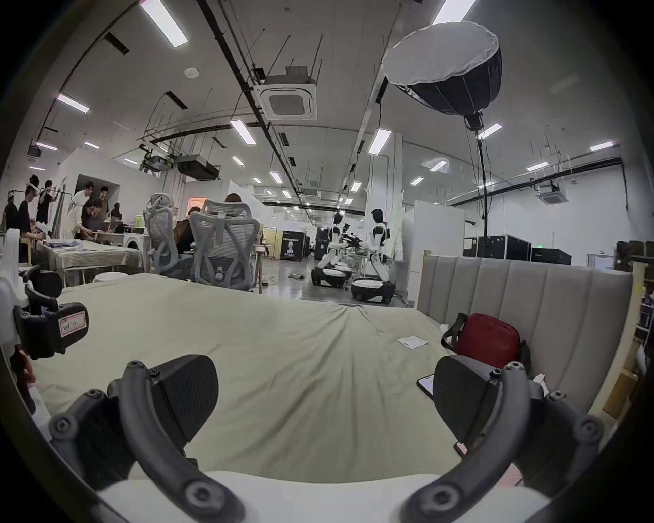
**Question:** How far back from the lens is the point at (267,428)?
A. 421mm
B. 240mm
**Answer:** B.

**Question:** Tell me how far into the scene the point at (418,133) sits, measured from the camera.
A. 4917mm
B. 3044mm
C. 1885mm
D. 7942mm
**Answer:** A.

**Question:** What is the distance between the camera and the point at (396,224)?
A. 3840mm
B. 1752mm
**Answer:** A.

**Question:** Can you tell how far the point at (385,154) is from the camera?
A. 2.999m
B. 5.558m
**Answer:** B.

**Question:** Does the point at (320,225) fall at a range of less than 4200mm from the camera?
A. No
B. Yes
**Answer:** A.

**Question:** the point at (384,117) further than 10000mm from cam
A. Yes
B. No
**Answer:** B.

